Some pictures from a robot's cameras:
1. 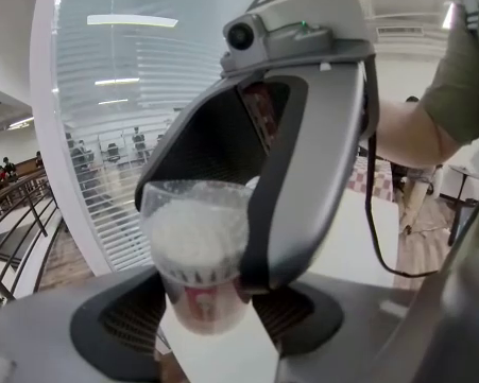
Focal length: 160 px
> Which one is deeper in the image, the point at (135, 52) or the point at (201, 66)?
The point at (201, 66)
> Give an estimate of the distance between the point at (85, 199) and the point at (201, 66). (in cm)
About 54.1cm
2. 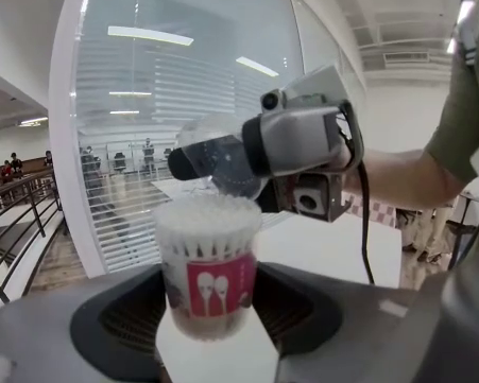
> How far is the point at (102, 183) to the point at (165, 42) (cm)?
About 46.0cm
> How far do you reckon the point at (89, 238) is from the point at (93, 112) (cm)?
About 33.4cm
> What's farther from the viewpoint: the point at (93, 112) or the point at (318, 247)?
The point at (318, 247)
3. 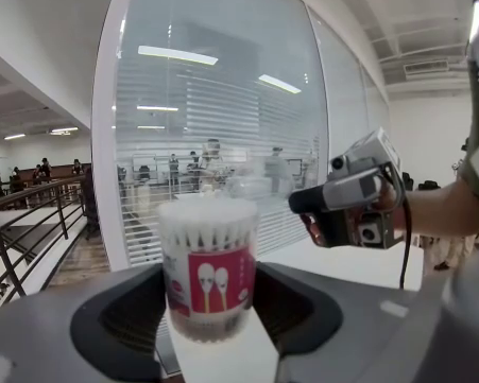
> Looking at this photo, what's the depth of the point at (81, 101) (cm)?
About 180.0cm
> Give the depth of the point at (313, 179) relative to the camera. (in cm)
About 88.4cm
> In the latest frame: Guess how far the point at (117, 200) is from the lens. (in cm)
About 35.3cm
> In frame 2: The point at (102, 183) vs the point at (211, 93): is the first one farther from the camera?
No
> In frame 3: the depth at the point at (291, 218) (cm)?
About 82.3cm
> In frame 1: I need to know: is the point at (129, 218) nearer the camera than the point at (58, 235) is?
Yes
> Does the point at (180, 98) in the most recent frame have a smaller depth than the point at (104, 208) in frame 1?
No
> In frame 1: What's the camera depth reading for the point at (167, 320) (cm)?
About 28.6cm
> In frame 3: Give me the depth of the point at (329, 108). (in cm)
About 90.7cm
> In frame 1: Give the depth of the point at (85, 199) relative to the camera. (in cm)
About 30.1cm
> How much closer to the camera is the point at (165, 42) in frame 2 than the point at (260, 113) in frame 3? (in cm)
28.0cm
